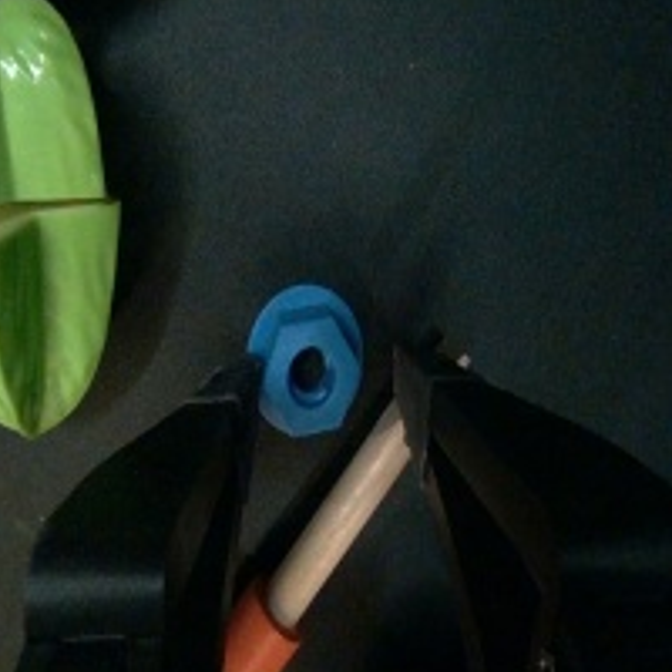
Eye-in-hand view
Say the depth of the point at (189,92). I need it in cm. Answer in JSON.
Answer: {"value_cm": 13}
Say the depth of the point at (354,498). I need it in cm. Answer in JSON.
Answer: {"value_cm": 14}
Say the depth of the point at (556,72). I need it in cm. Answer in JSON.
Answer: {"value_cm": 15}
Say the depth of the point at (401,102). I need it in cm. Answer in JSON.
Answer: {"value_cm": 14}
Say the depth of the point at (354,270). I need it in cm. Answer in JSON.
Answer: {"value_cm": 15}
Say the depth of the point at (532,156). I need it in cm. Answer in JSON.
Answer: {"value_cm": 15}
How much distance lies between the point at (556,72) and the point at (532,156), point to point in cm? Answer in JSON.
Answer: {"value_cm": 2}
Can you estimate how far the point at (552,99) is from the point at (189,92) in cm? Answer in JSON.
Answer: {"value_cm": 10}
